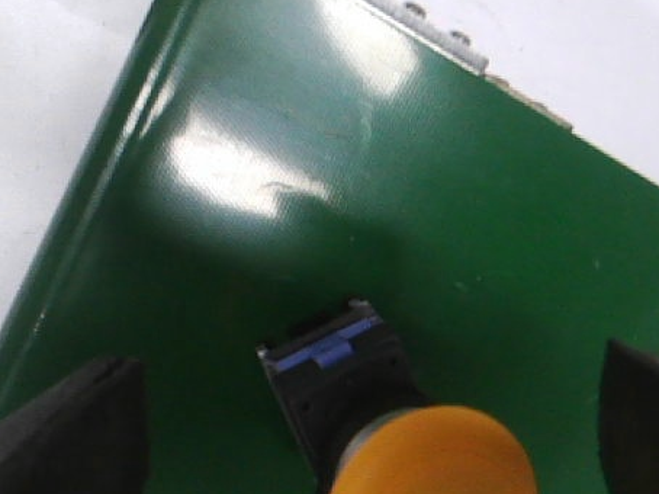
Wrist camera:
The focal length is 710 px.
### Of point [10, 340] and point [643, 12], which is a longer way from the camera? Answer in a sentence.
My answer is point [643, 12].

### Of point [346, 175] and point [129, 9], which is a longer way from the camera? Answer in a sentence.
My answer is point [129, 9].

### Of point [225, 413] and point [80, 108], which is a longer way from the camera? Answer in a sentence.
My answer is point [80, 108].

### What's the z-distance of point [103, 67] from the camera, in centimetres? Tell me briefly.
22.7 centimetres or so.

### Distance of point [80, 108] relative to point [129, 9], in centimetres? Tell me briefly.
3.4 centimetres

